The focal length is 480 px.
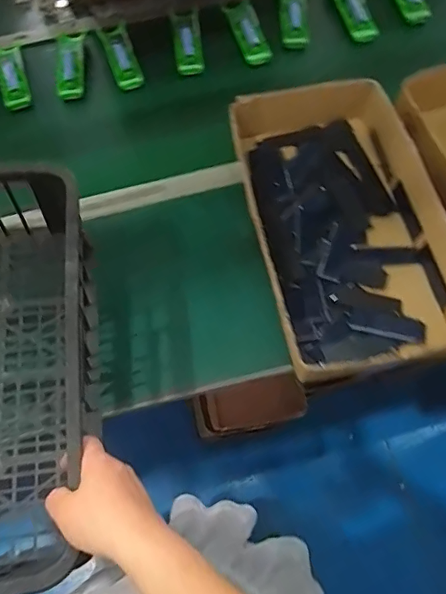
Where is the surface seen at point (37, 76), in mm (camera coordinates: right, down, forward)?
(-343, -409, 871)

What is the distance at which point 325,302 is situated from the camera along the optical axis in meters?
0.633

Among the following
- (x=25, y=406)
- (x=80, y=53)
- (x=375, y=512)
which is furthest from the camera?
(x=375, y=512)

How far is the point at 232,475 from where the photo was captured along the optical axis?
1.257m

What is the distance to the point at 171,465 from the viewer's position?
1208 mm

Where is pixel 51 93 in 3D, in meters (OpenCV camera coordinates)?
(-0.310, -0.368, 0.852)

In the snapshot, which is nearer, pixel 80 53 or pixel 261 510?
pixel 80 53

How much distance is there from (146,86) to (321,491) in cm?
102.5

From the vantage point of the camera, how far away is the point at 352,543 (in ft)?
3.979

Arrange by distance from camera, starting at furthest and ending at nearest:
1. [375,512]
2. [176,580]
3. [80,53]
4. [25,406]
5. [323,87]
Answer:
[375,512], [80,53], [323,87], [25,406], [176,580]

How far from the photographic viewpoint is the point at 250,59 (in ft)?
2.817

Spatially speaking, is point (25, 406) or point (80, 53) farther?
point (80, 53)

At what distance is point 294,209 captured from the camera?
695 mm

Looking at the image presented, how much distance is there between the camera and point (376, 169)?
28.64 inches

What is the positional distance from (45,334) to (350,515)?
0.963 metres

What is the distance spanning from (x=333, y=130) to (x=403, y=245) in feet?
0.742

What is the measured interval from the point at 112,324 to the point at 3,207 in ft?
0.959

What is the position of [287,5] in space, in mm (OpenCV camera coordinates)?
(123, -556, 897)

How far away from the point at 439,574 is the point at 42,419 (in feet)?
3.658

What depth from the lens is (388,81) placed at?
95.1 centimetres

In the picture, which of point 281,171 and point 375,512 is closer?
point 281,171

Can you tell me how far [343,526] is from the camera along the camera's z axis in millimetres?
1222

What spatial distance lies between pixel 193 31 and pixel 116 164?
31.1 cm
